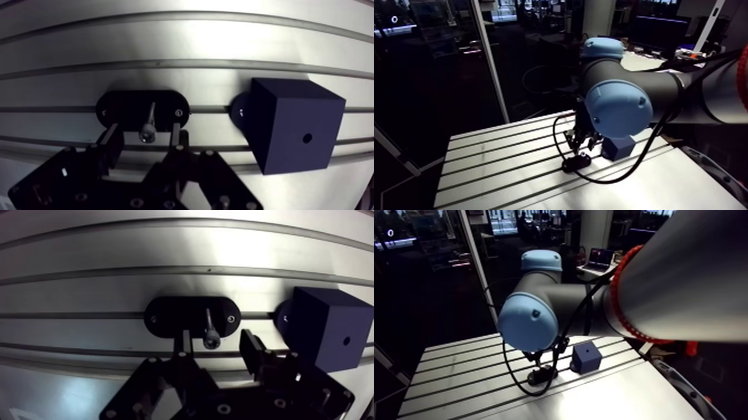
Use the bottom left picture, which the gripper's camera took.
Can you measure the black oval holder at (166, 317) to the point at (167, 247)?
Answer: 7.2 centimeters
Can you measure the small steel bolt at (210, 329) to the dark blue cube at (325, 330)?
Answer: 11.1 centimeters
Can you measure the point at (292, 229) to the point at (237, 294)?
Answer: 10.1 centimeters
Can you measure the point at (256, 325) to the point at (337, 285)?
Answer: 12.6 centimeters
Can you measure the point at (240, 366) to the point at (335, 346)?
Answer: 12.2 centimeters
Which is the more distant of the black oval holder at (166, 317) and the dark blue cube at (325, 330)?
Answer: The black oval holder
